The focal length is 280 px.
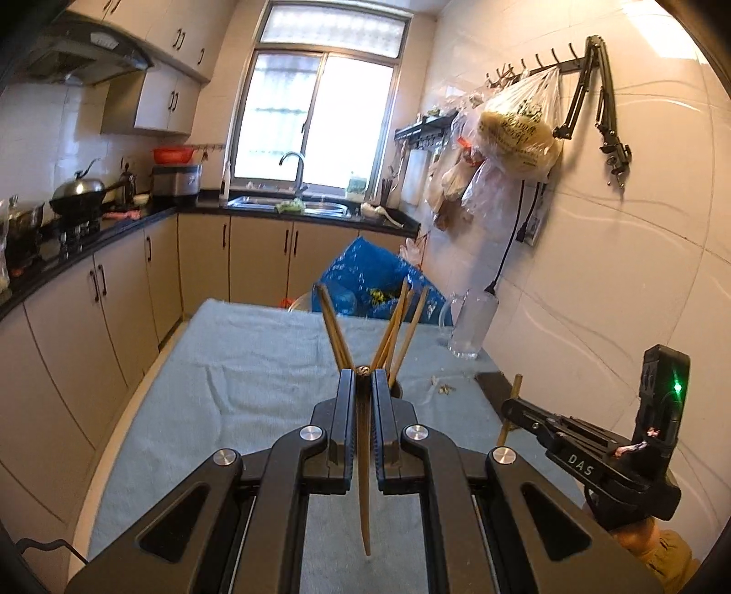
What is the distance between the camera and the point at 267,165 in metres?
1.882

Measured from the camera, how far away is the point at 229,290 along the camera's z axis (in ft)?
5.232

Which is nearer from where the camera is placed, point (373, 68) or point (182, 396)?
point (182, 396)

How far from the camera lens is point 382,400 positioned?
3.82 inches

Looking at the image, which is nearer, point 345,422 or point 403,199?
point 345,422

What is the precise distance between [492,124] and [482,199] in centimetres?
25.6

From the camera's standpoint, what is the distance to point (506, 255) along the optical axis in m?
0.787

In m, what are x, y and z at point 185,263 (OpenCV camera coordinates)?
(-1.098, -0.252, 1.464)

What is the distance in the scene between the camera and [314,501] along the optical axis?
0.896 feet

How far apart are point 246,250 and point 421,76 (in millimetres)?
1793

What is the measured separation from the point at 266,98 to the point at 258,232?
3.952ft

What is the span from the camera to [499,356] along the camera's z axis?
0.774 metres

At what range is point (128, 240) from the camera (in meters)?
0.885

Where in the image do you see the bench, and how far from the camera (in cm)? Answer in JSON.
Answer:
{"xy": [256, 365], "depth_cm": 46.8}

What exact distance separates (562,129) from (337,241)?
4.142 ft

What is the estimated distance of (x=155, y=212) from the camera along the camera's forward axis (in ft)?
3.611

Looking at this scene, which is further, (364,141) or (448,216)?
(364,141)

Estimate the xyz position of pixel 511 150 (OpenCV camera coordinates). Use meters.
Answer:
(0.363, -0.381, 0.550)
